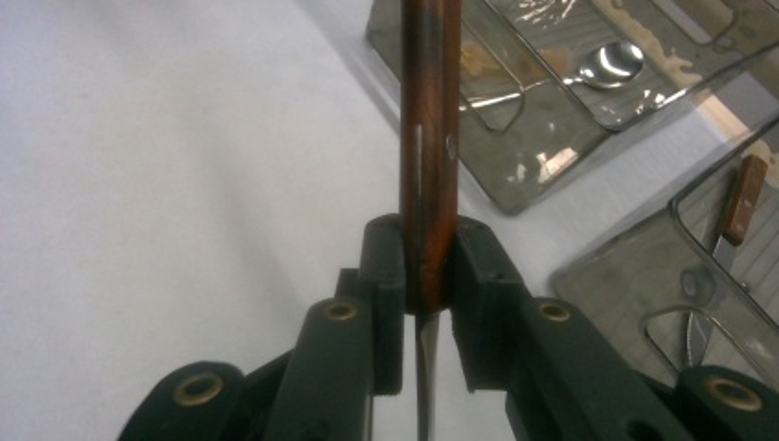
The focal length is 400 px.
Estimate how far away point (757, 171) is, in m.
0.293
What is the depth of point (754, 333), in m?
0.135
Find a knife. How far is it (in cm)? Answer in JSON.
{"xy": [745, 192], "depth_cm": 27.6}
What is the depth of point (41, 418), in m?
0.126
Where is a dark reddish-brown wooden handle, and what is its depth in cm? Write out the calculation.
Pixel: (419, 186)
Endpoints: (401, 156), (456, 157)
Size in pixels = √((456 - 401)² + (157 - 156)²) = 55 px
Physical size ≈ 1.2 cm
Distance from the camera = focal length · physical size / size in pixels = 400 · 1.2 / 55 = 8.7 cm
